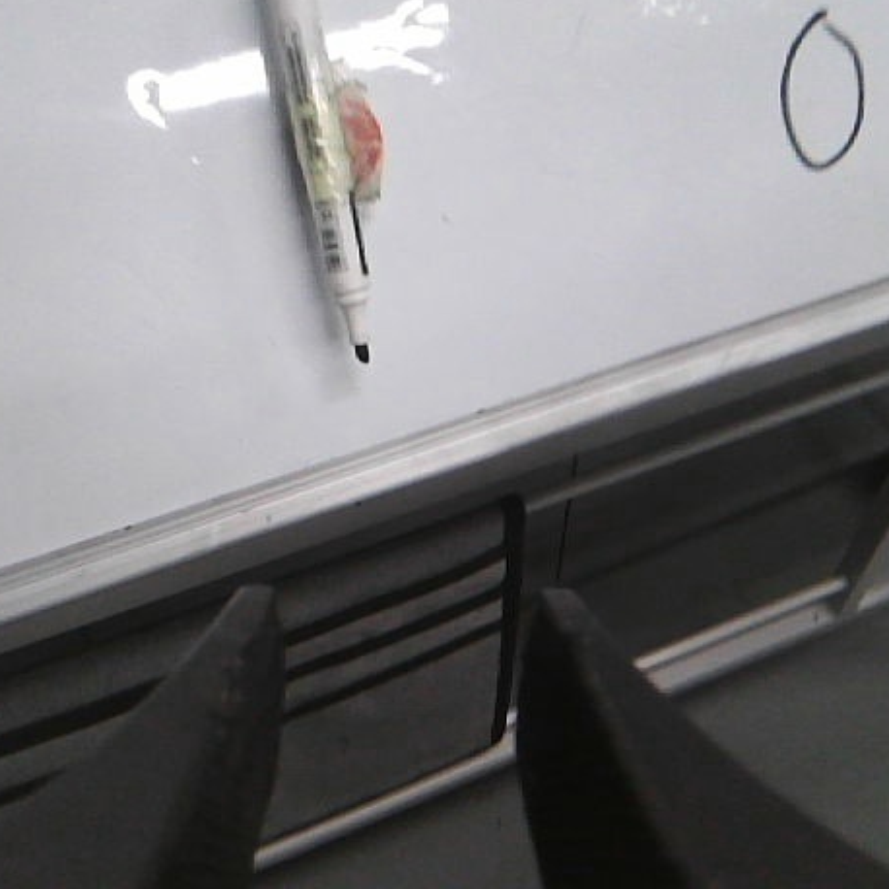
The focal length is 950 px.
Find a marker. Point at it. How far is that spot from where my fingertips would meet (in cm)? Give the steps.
Where the fingertips would meet: at (405, 656), depth: about 11.6 cm
Marker: at (301, 59), depth: about 29.7 cm
Forward = object depth - fingertip depth = 29.7 - 11.6 = 18.1 cm
Right of the fingertips: about -3.3 cm
Down from the fingertips: about -13.4 cm
Distance = sqrt(forward^2 + right^2 + down^2) = sqrt(18.1^2 + (-3.3)^2 + (-13.4)^2) = 22.8 cm
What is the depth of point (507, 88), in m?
0.34
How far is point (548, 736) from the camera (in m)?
0.10
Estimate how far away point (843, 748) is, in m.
1.11
